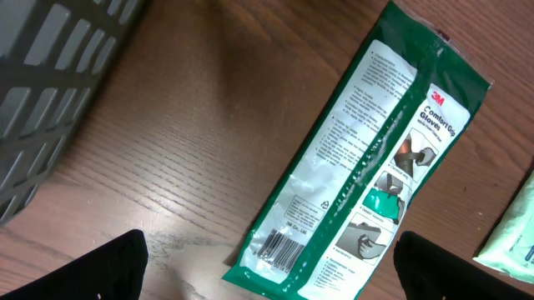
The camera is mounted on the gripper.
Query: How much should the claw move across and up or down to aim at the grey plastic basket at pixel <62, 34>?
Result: Left 8.7 cm; up 6.6 cm
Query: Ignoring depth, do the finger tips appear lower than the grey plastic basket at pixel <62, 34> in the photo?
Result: Yes
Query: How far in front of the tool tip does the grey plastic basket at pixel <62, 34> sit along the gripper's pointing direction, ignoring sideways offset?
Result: 5.2 cm
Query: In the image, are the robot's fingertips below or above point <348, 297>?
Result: Above
